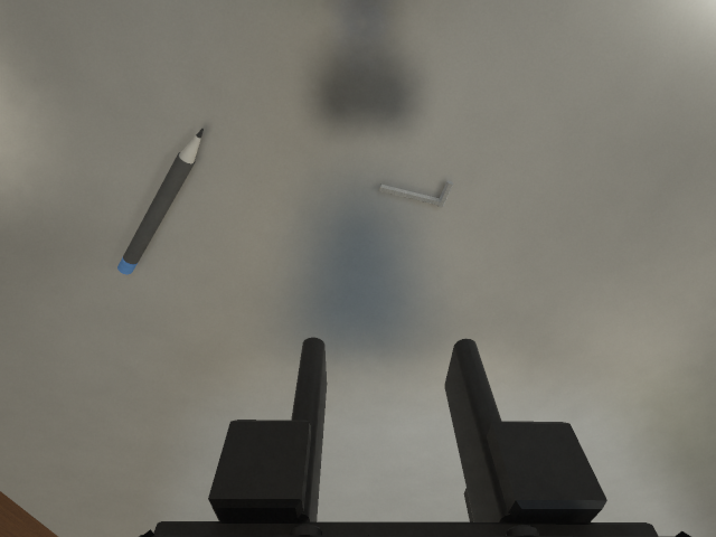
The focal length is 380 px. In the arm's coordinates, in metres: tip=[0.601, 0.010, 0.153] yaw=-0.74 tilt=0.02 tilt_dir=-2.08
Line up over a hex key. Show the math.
Hex key: pixel (420, 196)
Spot straight below the gripper: (372, 185)
Offset right in the picture ≈ 0.026 m
Offset up in the picture ≈ -0.005 m
Picture right, in the arm's axes = (cos(yaw), sin(yaw)) = (cos(-0.74), sin(-0.74)) = (0.738, -0.674)
Picture up, in the arm's axes = (-sin(yaw), cos(yaw)) = (0.674, 0.738)
Move = offset right · picture right + offset up · picture up = 0.026 · (0.738, -0.674) + (-0.005) · (0.674, 0.738) = (0.016, -0.021) m
Target = tip + move = (0.601, 0.010) + (0.016, -0.021) = (0.617, -0.011) m
Length of the move = √(0.016² + (-0.021)²) = 0.026 m
Lined up before the move (within 0.02 m)? 0.026 ≥ 0.02, so no
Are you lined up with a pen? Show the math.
Pen: pixel (160, 205)
Spot straight below the gripper: (372, 185)
Offset right in the picture ≈ -0.110 m
Offset up in the picture ≈ -0.010 m
Picture right, in the arm's axes = (cos(yaw), sin(yaw)) = (cos(-0.74), sin(-0.74)) = (0.738, -0.674)
Picture up, in the arm's axes = (-sin(yaw), cos(yaw)) = (0.674, 0.738)
Move = offset right · picture right + offset up · picture up = -0.110 · (0.738, -0.674) + (-0.010) · (0.674, 0.738) = (-0.088, 0.067) m
Target = tip + move = (0.601, 0.010) + (-0.088, 0.067) = (0.513, 0.077) m
Length of the move = √((-0.088)² + 0.067²) = 0.111 m
Lined up (within 0.02 m)? 0.111 ≥ 0.02, so no
